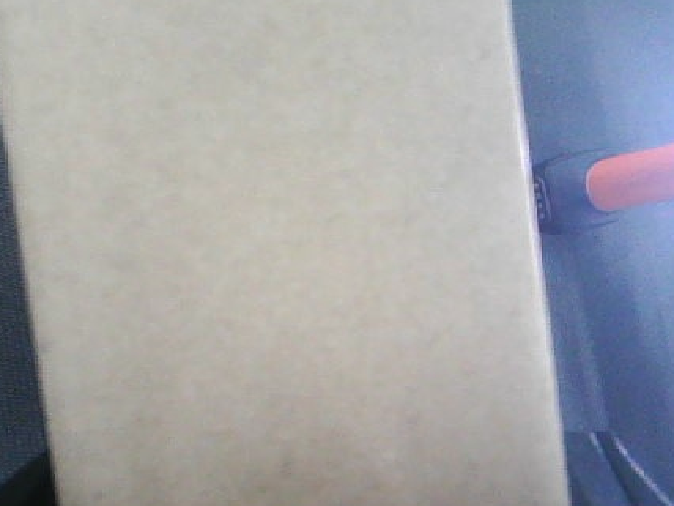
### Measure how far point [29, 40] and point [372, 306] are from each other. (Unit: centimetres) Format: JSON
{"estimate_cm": 4.2}

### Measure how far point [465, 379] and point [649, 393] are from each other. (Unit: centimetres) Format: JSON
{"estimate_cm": 52.3}

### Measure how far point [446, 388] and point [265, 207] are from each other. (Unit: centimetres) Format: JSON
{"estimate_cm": 2.5}

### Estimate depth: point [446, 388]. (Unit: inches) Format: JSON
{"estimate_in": 3.0}

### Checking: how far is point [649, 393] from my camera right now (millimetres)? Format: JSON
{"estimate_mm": 550}

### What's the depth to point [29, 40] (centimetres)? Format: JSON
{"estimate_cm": 7.6}

